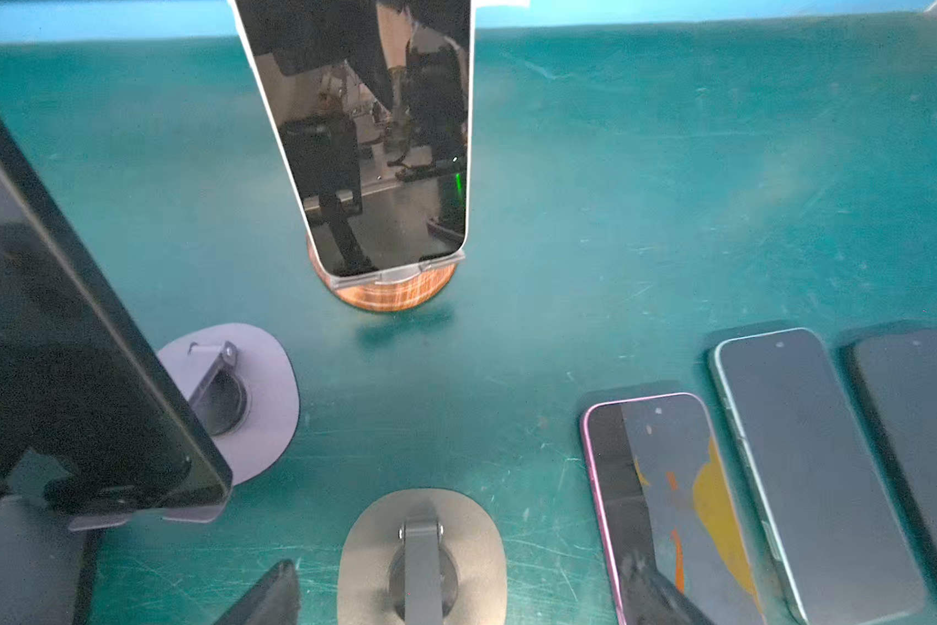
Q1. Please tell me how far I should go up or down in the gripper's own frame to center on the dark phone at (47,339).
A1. Go 2.0 inches up.

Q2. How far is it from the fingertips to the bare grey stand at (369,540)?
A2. Roughly 4.2 inches.

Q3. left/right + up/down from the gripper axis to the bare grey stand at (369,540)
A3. Move 1.6 inches left and 2.8 inches down.

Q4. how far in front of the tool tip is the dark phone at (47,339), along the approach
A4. 1.0 inches forward.

